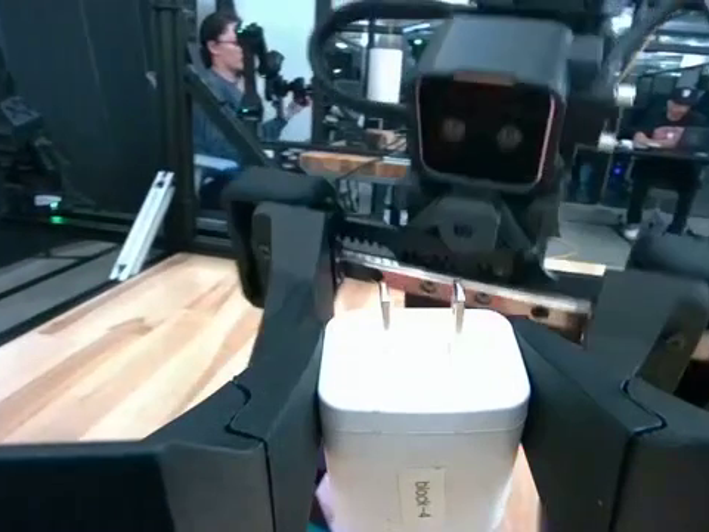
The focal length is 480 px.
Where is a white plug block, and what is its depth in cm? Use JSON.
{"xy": [421, 387], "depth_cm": 8.3}
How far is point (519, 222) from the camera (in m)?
0.167
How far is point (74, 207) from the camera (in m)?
0.697
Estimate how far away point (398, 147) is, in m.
1.760
